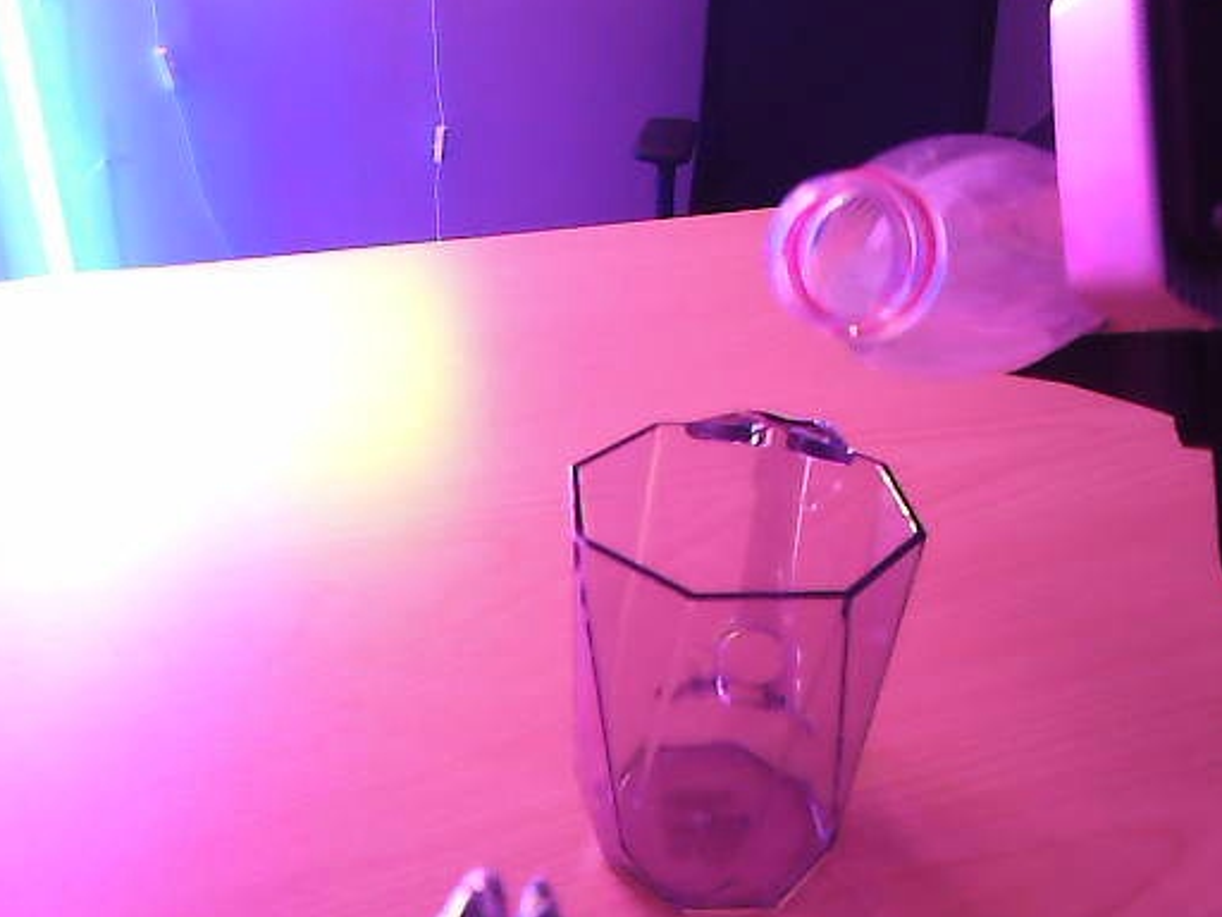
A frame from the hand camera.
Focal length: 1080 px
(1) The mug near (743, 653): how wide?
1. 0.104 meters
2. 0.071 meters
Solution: 2
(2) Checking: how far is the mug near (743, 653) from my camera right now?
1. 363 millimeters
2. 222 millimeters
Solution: 2
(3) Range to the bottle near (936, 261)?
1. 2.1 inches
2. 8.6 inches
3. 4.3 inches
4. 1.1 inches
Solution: 2
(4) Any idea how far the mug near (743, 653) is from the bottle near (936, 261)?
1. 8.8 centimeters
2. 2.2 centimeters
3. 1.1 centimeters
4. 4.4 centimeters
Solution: 1
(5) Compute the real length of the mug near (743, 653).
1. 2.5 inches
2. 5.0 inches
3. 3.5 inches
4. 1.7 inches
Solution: 2
